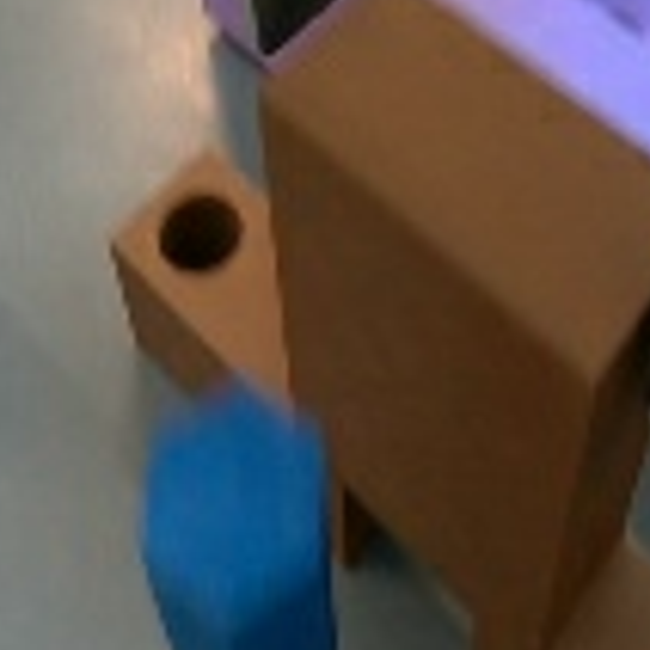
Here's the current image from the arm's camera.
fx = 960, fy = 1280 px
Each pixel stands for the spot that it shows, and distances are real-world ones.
Point (334, 395) to point (279, 3), how far? A rough figure will do.
52mm
From the camera, how far is point (180, 162)? A rough figure will do.
276mm
Point (315, 285) — depth? A rough figure will do.
156mm
Check whether the distance from the camera to point (334, 395) is below 200mm. Answer yes or no.
yes
Guess how far point (279, 3) is from the lens. A rough figure will do.
164mm
Give the 3D distance separating point (315, 285) and point (211, 554). A rough figure will do.
57mm
Let me know the depth of point (616, 420). A rough figure will do.
130mm
